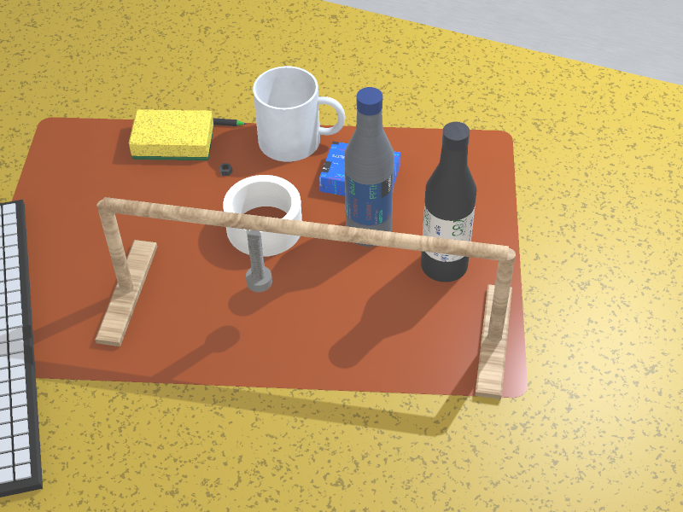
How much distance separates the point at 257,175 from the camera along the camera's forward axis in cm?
143.4

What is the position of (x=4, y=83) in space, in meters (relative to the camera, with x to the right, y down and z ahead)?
(-0.501, -0.257, 1.632)

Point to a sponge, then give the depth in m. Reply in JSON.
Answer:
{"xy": [172, 135], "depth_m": 1.508}

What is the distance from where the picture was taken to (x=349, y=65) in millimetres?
1648

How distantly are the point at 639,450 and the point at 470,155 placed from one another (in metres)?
0.489

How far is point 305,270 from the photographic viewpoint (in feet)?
4.568

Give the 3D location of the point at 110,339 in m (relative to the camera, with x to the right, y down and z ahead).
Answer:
(-0.276, 0.099, 1.312)

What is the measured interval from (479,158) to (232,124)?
351mm

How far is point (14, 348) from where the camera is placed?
4.263ft

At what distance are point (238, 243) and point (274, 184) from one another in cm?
9.2

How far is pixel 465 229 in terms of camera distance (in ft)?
4.300

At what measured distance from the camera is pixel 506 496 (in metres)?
1.186

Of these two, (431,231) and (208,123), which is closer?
(431,231)

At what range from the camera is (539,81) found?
161.8cm

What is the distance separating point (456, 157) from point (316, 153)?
13.43 inches

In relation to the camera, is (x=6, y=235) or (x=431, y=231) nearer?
(x=431, y=231)

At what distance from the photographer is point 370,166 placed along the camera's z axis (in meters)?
1.307

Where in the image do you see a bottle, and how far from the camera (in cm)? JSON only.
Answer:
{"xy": [449, 204], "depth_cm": 126.9}

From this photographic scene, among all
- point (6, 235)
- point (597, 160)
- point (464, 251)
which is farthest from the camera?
point (597, 160)
